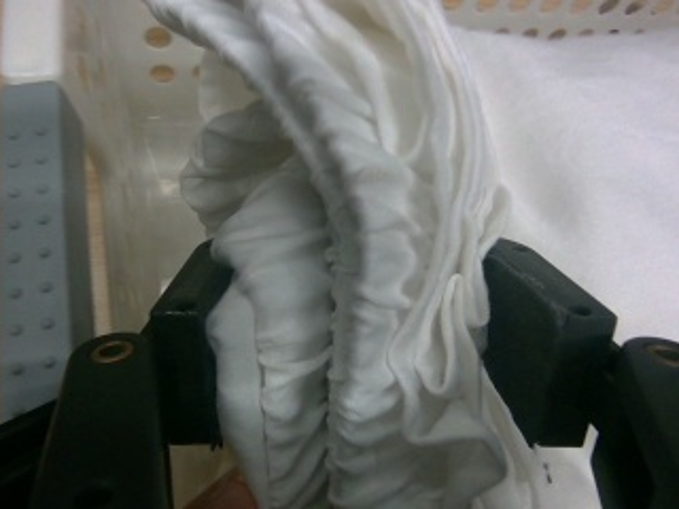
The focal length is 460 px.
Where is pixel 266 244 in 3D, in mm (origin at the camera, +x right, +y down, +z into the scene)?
(-12, -2, 75)

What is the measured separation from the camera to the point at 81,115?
0.314ft

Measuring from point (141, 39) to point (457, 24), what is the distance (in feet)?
0.387

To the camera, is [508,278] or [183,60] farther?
[183,60]

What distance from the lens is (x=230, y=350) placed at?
0.072 meters

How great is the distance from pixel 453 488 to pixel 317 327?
0.033m

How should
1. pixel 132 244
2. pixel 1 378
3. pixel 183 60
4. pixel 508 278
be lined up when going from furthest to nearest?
pixel 183 60, pixel 132 244, pixel 508 278, pixel 1 378

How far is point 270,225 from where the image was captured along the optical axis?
0.247ft

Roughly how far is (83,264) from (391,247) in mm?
55

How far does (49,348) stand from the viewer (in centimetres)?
6.8

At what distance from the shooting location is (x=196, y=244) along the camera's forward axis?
0.165 m

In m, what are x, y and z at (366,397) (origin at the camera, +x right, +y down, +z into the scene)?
(0.004, 0.022, 0.071)

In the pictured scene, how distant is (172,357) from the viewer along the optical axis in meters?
0.071

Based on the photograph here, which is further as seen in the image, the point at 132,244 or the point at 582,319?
the point at 132,244

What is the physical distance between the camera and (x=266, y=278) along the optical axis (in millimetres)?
73

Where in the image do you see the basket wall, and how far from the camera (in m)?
(132, 109), 0.168 m

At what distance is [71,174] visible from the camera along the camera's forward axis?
0.271 ft
